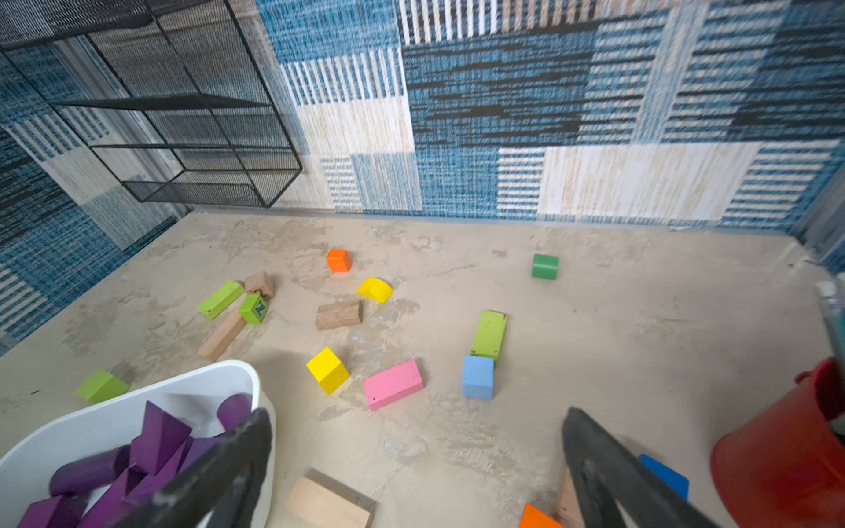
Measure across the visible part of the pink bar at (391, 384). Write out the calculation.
Physical span ~ 6.1 cm
Endpoints: (366, 396), (419, 372)
Apparent span = sqrt((419 - 366)**2 + (396 - 372)**2) = 58 px
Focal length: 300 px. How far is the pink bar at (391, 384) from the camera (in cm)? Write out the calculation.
Depth = focal length * physical span / apparent span = 300 * 6.1 / 58 = 31.6 cm
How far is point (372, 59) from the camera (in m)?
0.45
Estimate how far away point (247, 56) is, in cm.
50.0
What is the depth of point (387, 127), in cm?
51.2
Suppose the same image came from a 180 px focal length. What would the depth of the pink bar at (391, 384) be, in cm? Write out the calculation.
Depth = focal length * physical span / apparent span = 180 * 6.1 / 58 = 18.9 cm
